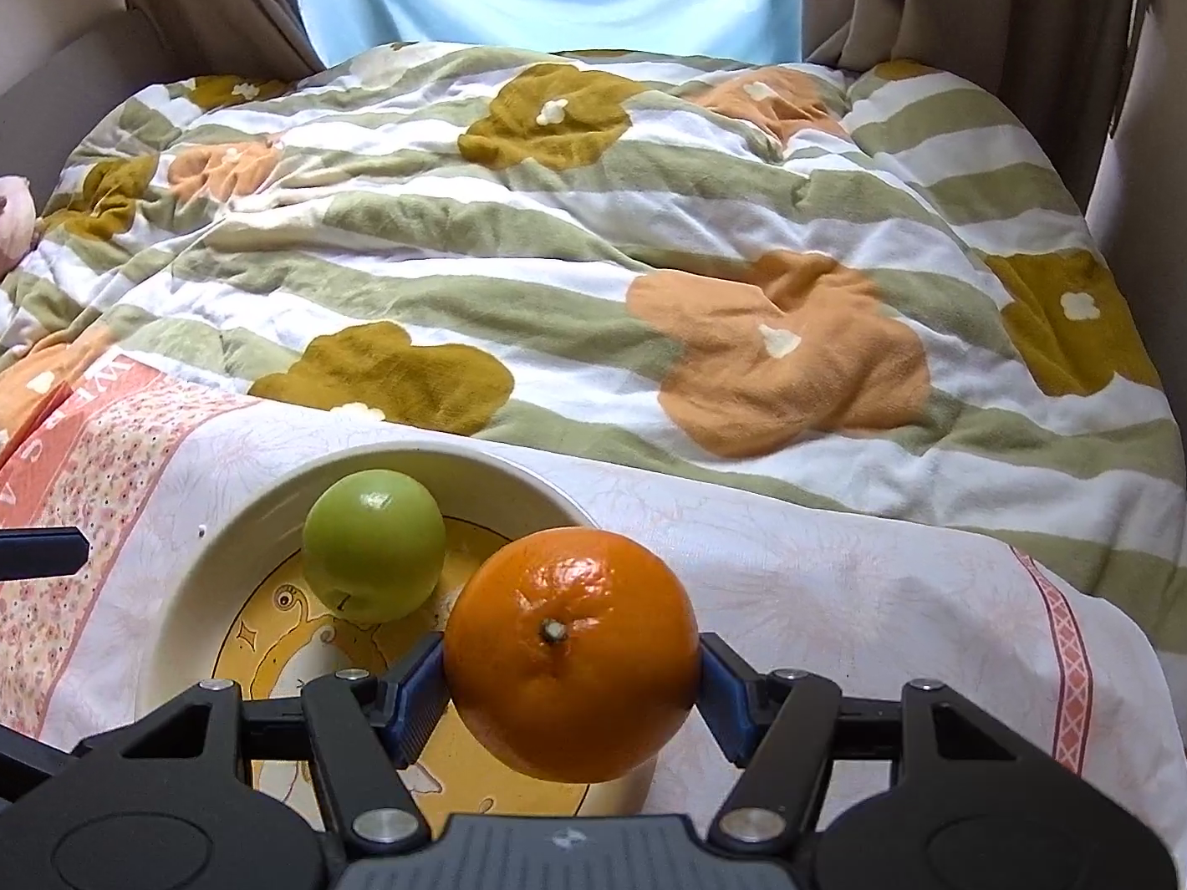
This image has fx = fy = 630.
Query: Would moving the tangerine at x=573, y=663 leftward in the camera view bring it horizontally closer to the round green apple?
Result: yes
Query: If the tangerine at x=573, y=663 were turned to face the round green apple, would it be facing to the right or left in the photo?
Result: left
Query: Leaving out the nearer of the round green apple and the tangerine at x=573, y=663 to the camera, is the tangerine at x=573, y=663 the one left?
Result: no
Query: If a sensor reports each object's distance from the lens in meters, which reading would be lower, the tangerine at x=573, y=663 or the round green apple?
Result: the tangerine
